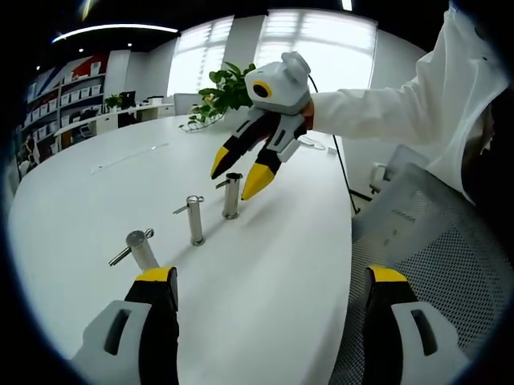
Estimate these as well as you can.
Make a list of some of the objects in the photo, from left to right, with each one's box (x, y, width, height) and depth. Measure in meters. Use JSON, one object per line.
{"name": "silver metal pin", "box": [108, 229, 51, 42], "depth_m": 0.099}
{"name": "gray mesh chair", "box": [173, 93, 29, 23], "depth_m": 1.330}
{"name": "silver metal pin", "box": [173, 196, 32, 50], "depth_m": 0.161}
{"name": "green potted plant", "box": [187, 62, 68, 65], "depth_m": 0.678}
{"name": "silver metal pin", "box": [216, 172, 27, 48], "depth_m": 0.215}

